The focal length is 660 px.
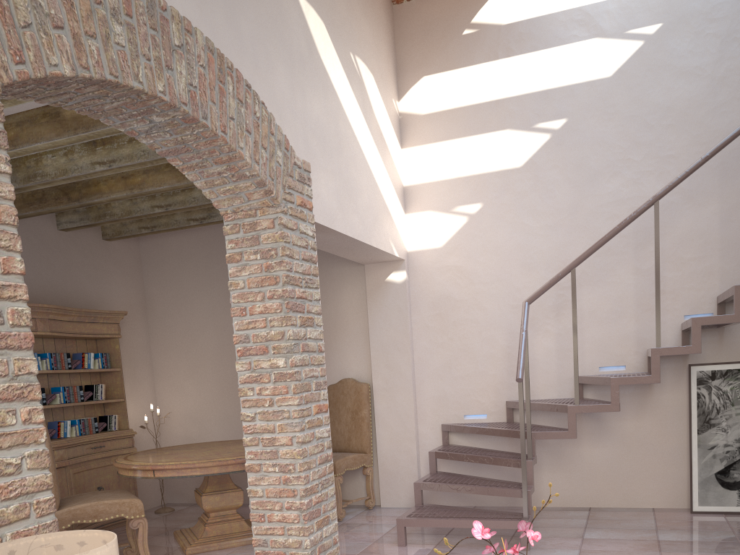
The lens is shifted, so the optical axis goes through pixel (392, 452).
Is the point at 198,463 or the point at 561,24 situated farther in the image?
the point at 561,24

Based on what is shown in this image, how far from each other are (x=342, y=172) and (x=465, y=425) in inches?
89.8

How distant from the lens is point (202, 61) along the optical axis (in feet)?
9.93

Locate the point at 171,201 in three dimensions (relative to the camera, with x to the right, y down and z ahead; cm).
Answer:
(-181, -206, 538)

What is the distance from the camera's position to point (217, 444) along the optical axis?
18.7 feet

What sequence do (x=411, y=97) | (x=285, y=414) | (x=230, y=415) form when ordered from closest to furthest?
1. (x=285, y=414)
2. (x=411, y=97)
3. (x=230, y=415)

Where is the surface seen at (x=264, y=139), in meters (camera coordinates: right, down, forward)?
(-0.69, -1.68, 3.53)

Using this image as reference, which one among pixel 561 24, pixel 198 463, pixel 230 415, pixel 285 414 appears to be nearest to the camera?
pixel 285 414

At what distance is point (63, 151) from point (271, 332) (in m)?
2.06

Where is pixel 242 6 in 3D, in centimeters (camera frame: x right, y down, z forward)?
(-77, -230, 338)

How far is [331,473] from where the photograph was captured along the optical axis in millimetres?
4264

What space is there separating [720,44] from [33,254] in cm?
569

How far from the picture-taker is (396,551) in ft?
15.3

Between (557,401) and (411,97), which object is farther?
(411,97)

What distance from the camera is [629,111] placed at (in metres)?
5.11

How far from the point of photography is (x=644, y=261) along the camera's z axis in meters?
5.22

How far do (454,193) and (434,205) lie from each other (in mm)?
195

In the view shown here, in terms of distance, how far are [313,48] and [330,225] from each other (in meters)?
1.07

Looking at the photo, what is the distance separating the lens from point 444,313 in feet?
19.1

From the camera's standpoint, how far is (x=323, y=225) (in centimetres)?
425

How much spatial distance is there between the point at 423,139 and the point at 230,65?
2.78m

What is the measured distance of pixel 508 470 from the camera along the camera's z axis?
583cm
